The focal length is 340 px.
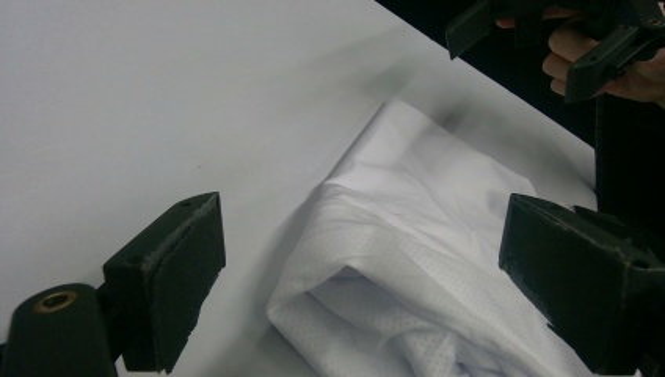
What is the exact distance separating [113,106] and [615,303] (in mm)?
210

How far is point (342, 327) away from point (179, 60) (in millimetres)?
189

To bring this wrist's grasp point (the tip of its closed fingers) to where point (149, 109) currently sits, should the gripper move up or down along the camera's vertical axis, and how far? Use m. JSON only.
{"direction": "up", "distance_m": 0.050}

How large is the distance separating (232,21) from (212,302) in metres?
0.230

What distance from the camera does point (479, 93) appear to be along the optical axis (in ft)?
1.269

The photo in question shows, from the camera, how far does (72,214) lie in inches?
5.26

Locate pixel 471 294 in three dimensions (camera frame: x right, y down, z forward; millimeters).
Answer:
(64, 49, 157)

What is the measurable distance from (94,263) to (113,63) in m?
0.125

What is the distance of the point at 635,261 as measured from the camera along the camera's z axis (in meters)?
0.062

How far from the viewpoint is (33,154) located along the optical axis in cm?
14.2

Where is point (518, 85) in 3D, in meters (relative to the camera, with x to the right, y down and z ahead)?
(0.253, -0.140, 0.461)

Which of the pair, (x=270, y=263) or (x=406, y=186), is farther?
(x=406, y=186)

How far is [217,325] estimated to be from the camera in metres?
0.128

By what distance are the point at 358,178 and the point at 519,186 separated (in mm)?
160

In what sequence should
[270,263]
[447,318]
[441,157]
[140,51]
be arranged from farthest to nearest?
1. [441,157]
2. [140,51]
3. [270,263]
4. [447,318]

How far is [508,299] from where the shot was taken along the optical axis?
188mm

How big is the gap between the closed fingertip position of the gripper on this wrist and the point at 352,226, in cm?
3.2

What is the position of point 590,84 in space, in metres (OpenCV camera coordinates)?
(0.139, -0.056, 0.182)

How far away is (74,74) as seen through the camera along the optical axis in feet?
0.581

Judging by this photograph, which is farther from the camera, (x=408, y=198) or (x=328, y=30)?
(x=328, y=30)

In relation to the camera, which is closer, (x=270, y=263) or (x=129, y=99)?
(x=270, y=263)

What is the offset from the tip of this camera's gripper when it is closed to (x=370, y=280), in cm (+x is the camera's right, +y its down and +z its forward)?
(0.5, 2.7, 1.4)

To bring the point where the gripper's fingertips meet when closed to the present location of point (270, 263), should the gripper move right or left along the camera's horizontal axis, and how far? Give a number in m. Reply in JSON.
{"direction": "left", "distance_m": 0.037}

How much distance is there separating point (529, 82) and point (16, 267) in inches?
21.19

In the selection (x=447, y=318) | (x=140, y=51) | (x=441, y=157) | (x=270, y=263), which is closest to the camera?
(x=447, y=318)

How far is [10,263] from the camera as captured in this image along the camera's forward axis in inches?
4.58

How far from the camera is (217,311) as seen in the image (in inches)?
5.15
